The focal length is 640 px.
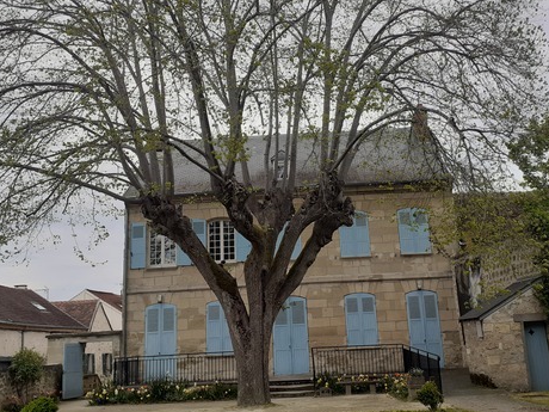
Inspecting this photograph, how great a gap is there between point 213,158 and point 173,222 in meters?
1.68

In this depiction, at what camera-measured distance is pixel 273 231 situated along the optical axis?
550 inches

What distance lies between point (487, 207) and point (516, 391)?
542 centimetres

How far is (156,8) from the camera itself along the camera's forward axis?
1217 cm

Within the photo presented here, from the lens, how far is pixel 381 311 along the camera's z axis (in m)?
21.1

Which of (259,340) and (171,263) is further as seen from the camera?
(171,263)

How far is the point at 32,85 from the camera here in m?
12.2

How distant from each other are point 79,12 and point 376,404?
10.0 m

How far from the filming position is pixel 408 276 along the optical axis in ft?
69.9

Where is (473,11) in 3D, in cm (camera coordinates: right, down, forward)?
(404, -395, 1280)

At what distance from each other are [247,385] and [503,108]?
24.8ft

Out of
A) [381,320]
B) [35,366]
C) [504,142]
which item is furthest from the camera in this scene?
[381,320]

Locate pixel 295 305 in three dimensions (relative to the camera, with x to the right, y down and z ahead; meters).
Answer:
(0.68, 3.23, 21.20)

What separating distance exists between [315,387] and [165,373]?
5.66 metres

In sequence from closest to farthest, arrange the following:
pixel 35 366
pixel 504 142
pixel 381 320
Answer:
pixel 504 142 < pixel 35 366 < pixel 381 320

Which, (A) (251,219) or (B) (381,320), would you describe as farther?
(B) (381,320)

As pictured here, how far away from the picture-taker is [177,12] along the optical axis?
36.8 feet

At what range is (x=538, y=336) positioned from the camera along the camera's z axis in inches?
621

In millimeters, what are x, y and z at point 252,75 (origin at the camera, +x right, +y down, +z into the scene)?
(-447, -2631, 12840)

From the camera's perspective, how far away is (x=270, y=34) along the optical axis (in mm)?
12127

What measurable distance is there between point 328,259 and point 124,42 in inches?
457

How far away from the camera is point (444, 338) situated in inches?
820

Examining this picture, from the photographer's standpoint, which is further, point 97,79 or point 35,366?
point 35,366
